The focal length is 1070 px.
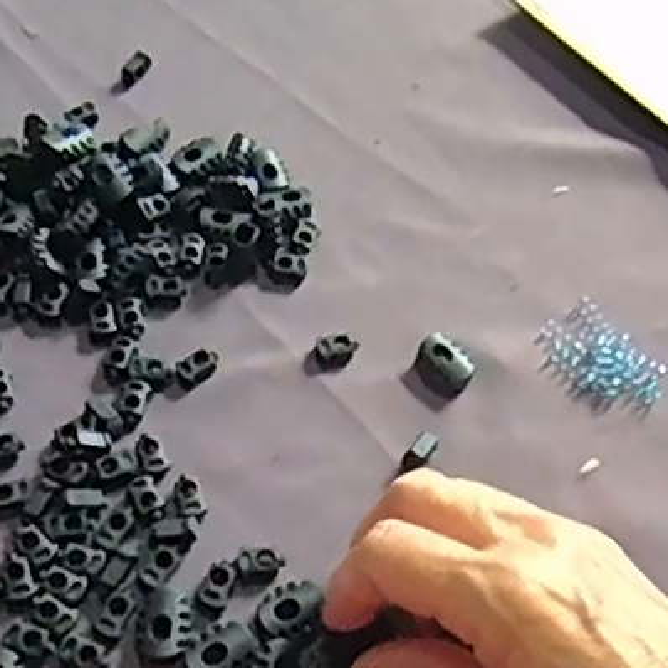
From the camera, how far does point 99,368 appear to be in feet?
1.254

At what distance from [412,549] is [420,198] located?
0.616 feet

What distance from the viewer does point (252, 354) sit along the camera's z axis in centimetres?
39.4

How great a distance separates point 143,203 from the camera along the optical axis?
16.35 inches

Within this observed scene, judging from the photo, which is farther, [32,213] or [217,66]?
[217,66]

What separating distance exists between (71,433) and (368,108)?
201 mm

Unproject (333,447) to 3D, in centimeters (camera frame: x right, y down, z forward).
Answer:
(-0.1, 4.0, 37.7)

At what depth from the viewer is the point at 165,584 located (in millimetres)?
338

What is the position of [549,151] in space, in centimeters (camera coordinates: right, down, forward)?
(9.3, -7.9, 46.5)

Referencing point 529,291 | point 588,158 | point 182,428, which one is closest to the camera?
point 182,428

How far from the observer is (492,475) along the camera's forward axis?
381 mm

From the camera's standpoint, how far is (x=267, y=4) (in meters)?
0.505

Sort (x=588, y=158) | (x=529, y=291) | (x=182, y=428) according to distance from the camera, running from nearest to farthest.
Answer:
1. (x=182, y=428)
2. (x=529, y=291)
3. (x=588, y=158)

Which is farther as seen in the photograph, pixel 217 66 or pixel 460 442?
pixel 217 66

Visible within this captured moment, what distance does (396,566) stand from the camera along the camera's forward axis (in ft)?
0.970

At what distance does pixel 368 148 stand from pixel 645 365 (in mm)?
145

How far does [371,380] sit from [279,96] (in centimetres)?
14.5

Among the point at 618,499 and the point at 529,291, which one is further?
the point at 529,291

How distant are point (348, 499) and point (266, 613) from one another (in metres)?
0.051

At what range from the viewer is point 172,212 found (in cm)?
41.6

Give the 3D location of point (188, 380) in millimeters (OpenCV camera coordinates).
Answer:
(-52, 17, 383)

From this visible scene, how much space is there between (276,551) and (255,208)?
137mm

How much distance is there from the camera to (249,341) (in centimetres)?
39.6
